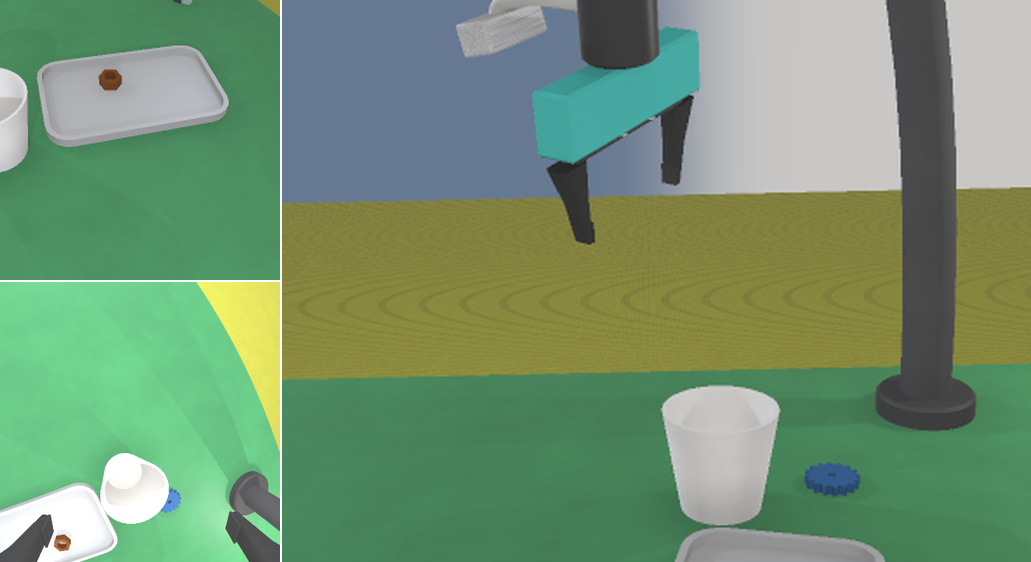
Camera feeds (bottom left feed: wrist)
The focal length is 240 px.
At what distance from the camera does the spot at (165, 361) appear (cm)?
36.1 cm
What's the z-distance of the tray near (68, 520) from the camera (cm)?
35.9 cm
What's the range from the camera to the nut near (62, 546) (cm)?
35.6 cm
Estimate depth: the cup near (133, 489). Report lengths in cm.
36.9 cm
Please tell me whether the gear near (172, 502) or the spot at (65, 326) is farther from the camera.
the gear near (172, 502)
